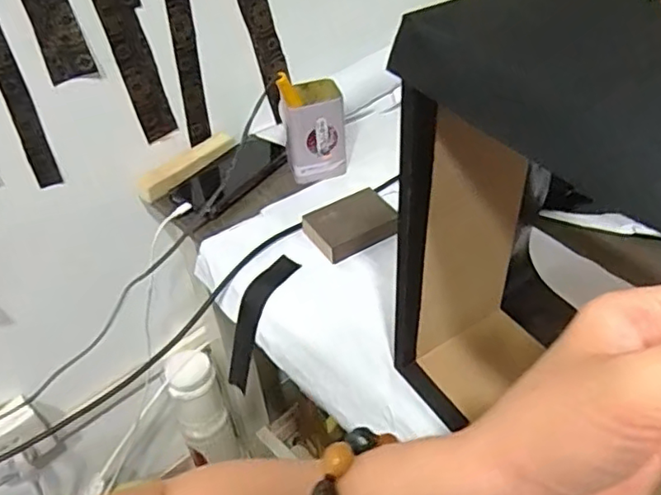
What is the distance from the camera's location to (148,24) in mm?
694

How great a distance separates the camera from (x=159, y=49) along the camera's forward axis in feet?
2.35

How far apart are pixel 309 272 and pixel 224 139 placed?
0.27 meters

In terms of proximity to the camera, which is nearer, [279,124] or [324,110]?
[324,110]

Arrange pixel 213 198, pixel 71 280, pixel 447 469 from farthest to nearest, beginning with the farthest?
pixel 71 280, pixel 213 198, pixel 447 469

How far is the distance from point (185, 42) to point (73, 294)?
1.174 ft

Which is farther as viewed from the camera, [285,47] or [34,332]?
[285,47]

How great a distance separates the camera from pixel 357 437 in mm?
278

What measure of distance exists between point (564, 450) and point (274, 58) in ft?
2.48

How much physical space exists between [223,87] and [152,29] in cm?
13.0

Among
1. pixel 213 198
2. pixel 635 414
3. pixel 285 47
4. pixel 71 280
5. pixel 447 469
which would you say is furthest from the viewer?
pixel 285 47

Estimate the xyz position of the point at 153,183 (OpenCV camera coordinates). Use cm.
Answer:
(-22.6, -8.2, 75.7)

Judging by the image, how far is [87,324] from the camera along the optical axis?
0.80m

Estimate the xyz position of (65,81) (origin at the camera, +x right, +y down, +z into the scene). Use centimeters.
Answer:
(-29.8, -18.7, 66.4)

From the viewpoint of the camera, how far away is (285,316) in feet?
2.09

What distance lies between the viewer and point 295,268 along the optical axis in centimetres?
66.2

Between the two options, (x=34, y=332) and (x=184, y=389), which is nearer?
(x=34, y=332)

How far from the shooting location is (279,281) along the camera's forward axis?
653mm

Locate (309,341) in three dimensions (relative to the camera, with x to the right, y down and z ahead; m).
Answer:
(-0.022, 0.098, 0.621)

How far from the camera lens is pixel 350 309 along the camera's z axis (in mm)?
622

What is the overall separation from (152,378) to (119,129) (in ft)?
1.44

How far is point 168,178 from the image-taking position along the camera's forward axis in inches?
30.06

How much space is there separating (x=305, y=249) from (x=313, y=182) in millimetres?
120
